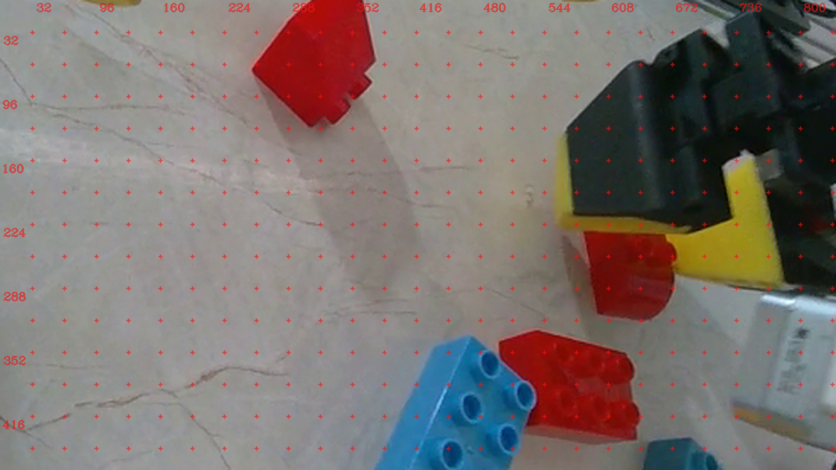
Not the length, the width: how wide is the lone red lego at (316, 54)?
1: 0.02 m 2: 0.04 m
2
